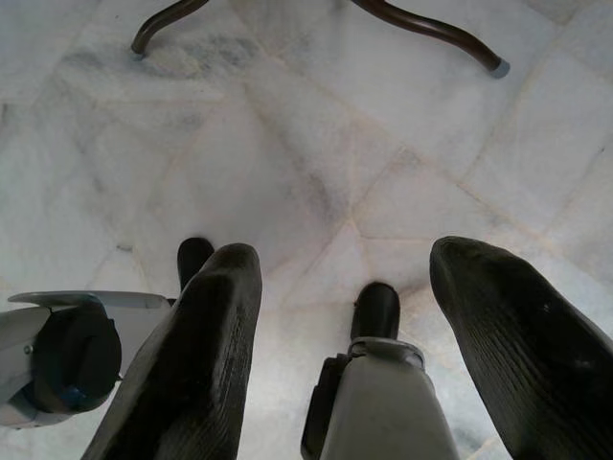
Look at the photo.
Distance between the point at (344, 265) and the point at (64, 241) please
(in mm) approximately 524 mm
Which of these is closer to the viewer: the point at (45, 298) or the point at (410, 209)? the point at (45, 298)
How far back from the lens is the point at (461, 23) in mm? approximately 637 mm
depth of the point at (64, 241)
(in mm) approximately 725 mm
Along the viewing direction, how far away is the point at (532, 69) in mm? approximately 620 mm
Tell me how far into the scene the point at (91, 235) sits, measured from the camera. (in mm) approximately 717 mm
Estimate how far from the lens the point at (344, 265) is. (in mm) approximately 639 mm
